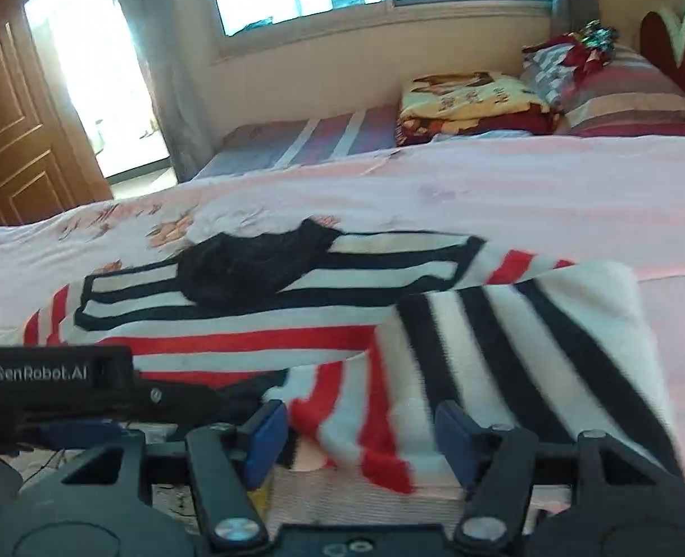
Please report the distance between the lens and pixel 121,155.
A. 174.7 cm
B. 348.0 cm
B
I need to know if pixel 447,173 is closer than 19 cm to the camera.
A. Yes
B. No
B
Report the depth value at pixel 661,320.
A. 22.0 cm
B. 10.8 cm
A
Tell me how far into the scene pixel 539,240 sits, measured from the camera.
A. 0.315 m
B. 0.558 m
A
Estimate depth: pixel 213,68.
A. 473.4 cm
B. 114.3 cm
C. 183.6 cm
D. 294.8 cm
C
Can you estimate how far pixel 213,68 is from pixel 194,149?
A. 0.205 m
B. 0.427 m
B
